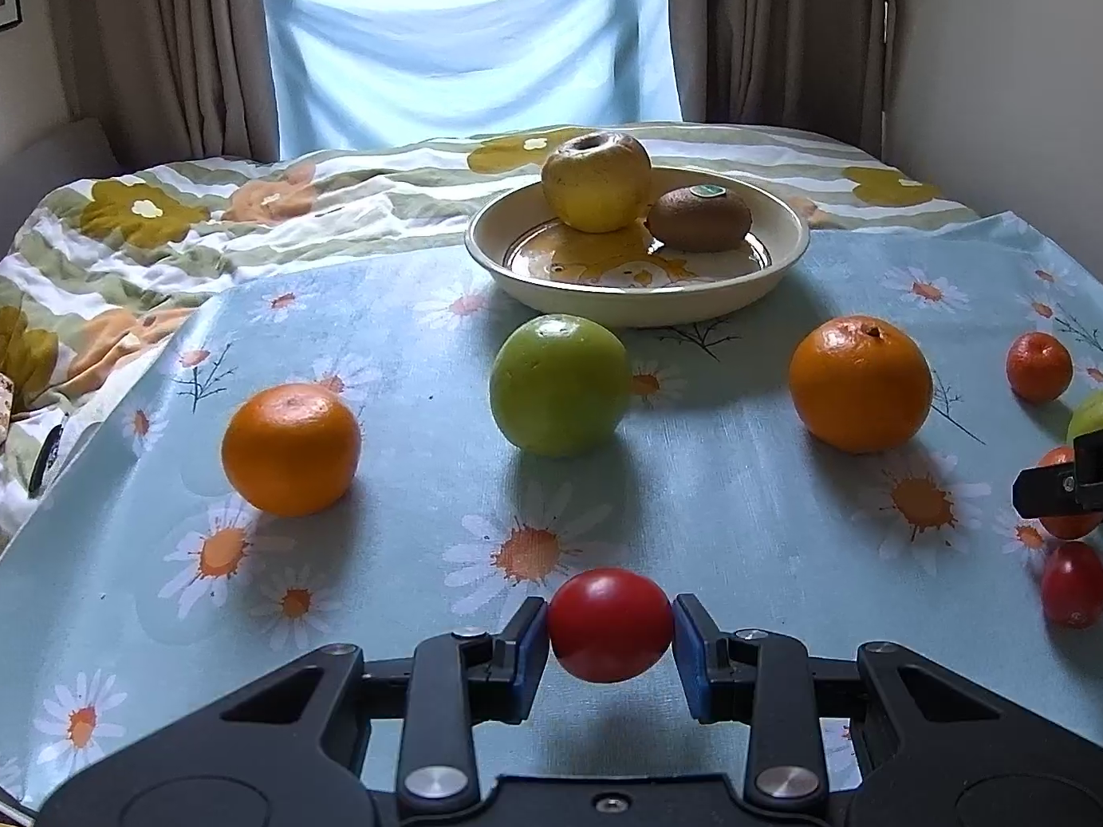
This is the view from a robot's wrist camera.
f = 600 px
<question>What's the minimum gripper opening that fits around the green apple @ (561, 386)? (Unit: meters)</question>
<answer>It measures about 0.053 m.</answer>
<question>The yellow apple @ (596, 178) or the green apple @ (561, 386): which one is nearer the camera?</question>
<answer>That would be the green apple.</answer>
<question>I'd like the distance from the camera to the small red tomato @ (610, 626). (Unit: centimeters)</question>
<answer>That's 13.6 cm.</answer>
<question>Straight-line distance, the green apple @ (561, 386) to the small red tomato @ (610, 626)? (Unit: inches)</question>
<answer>3.9 in or so.</answer>
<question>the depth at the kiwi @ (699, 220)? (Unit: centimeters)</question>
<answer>It's roughly 32.6 cm from the lens.</answer>
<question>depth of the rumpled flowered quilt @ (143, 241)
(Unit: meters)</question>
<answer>I'd say 0.822 m.</answer>
